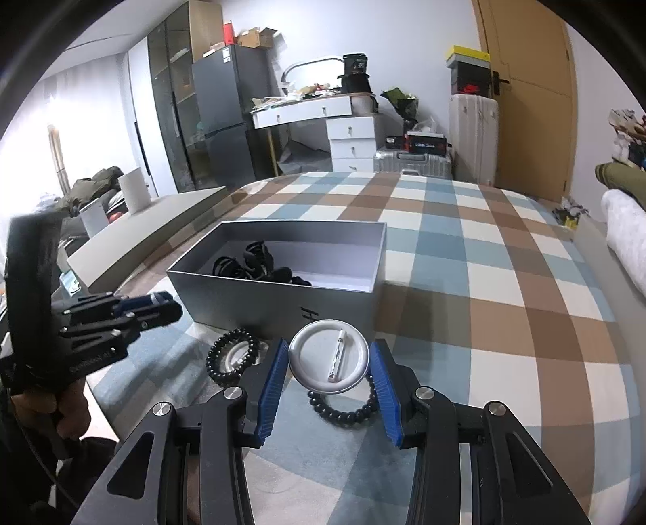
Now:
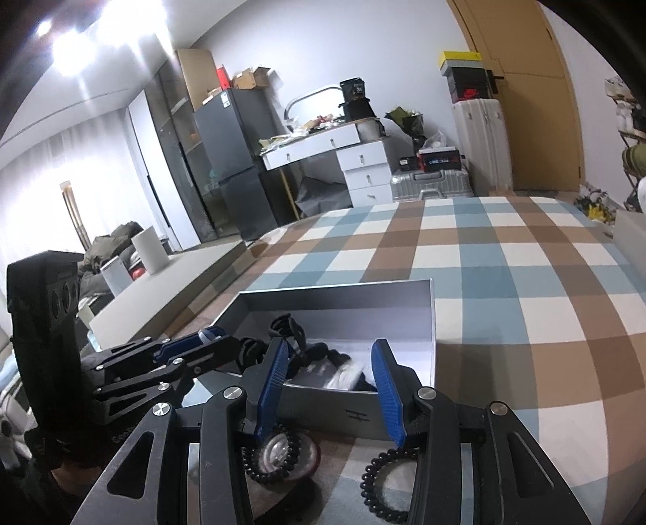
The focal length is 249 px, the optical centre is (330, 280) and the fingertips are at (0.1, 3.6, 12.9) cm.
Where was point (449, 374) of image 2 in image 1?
[394, 308]
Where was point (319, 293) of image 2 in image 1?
[289, 227]
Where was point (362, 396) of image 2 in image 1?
[313, 291]
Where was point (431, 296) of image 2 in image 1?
[382, 238]
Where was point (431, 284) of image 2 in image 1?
[384, 228]
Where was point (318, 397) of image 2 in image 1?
[278, 296]
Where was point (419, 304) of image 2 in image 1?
[370, 243]
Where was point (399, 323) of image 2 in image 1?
[354, 259]
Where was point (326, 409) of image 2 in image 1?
[284, 308]
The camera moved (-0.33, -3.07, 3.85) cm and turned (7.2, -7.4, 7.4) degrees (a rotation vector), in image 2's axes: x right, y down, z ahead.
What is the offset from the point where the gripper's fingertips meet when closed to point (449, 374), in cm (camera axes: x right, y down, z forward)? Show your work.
Same point in image 1: (394, 308)
Lens distortion: too large to triangulate
Depth ≈ 16.8 cm
Right of the camera ≈ 9.3 cm
Down from the camera ≈ 7.3 cm
From the fingertips = (right, down, depth) − fingertips = (9.3, 7.3, 16.8) − (0.1, 3.6, 12.9) = (9.2, 3.7, 3.9) cm
Between the fingers? no
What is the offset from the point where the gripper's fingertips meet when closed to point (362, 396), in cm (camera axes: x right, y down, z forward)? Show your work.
Same point in image 1: (313, 291)
Lens distortion: too large to triangulate
Depth ≈ 11.1 cm
Right of the camera ≈ 1.5 cm
Down from the camera ≈ 5.6 cm
From the fingertips = (right, down, depth) − fingertips = (1.5, 5.6, 11.1) − (0.1, 3.6, 12.9) = (1.4, 2.0, -1.8) cm
Between the fingers? maybe
